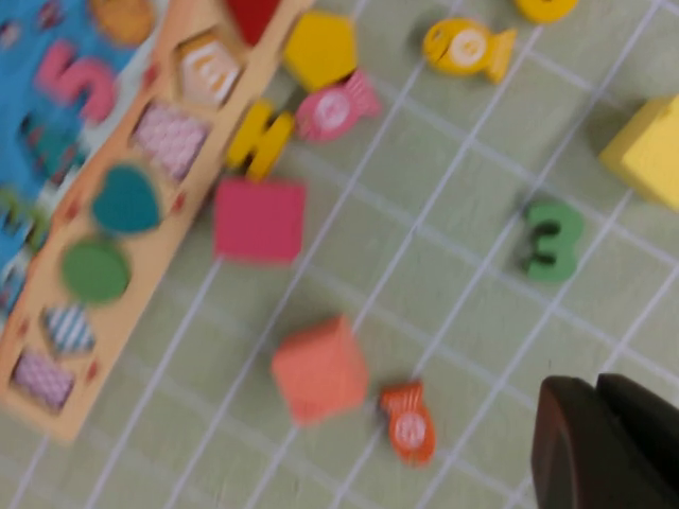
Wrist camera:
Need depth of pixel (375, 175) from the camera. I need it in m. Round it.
Around 0.34 metres.
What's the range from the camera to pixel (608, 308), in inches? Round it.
The depth is 13 inches.
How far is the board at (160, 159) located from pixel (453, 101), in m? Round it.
I'd say 0.16 metres.
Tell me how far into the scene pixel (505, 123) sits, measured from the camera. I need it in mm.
Looks like 325 millimetres.
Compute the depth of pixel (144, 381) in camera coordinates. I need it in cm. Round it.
Roughly 36 centimetres from the viewpoint.
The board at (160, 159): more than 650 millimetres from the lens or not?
No.
